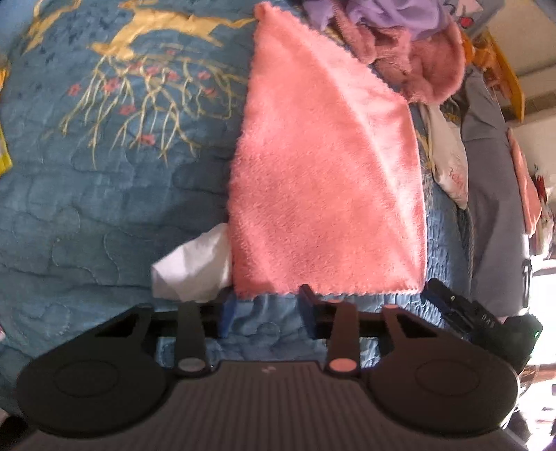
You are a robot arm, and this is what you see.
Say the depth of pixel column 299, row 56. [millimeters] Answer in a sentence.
Relative to the camera, pixel column 299, row 56 sits at a depth of 219 mm.

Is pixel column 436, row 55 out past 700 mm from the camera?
nope

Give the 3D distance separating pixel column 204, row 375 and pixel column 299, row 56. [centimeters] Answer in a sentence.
The segment joining pixel column 204, row 375 and pixel column 299, row 56 has a length of 27.1 cm.

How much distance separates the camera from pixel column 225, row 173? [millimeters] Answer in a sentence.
From the lens, pixel column 225, row 173 is about 188 mm away.

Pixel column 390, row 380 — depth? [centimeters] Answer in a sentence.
Measured from the camera, pixel column 390, row 380 is 5.0 cm away.

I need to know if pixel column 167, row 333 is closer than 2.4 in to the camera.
nope

